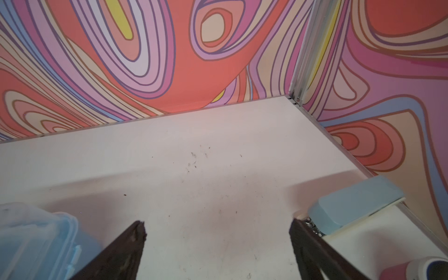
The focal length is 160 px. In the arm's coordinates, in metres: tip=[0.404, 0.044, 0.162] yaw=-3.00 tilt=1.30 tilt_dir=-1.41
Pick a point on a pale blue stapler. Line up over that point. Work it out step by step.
Pale blue stapler: pixel (356, 206)
Going straight down, the gripper lands at: (220, 277)
Error right in the image ≈ 0.170 m
Error up in the image ≈ 0.054 m
Image right, in the arm's axes = (cos(yaw), sin(yaw)) = (cos(-3.00), sin(-3.00)) = (-0.990, -0.141)
Image up, in the arm's axes = (-sin(yaw), cos(yaw)) = (0.141, -0.990)
Move = error right · image right + error up · image up = 0.170 · (-0.990, -0.141) + 0.054 · (0.141, -0.990) = (-0.161, -0.077) m
New position = tip + move = (0.404, 0.044) + (-0.161, -0.077) = (0.243, -0.033) m
Length of the move = √((-0.161)² + (-0.077)²) = 0.178 m
Lined up before the move (within 0.02 m)? 0.178 ≥ 0.02, so no
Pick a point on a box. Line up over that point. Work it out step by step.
Box: pixel (36, 240)
Going straight down, the gripper lands at: (220, 277)
Error right in the image ≈ -0.181 m
Error up in the image ≈ 0.018 m
Image right, in the arm's axes = (cos(yaw), sin(yaw)) = (cos(-3.00), sin(-3.00)) = (-0.990, -0.141)
Image up, in the arm's axes = (-sin(yaw), cos(yaw)) = (0.141, -0.990)
Move = error right · image right + error up · image up = -0.181 · (-0.990, -0.141) + 0.018 · (0.141, -0.990) = (0.182, 0.008) m
New position = tip + move = (0.404, 0.044) + (0.182, 0.008) = (0.586, 0.052) m
Length of the move = √(0.182² + 0.008²) = 0.182 m
Lined up before the move (within 0.02 m)? 0.182 ≥ 0.02, so no
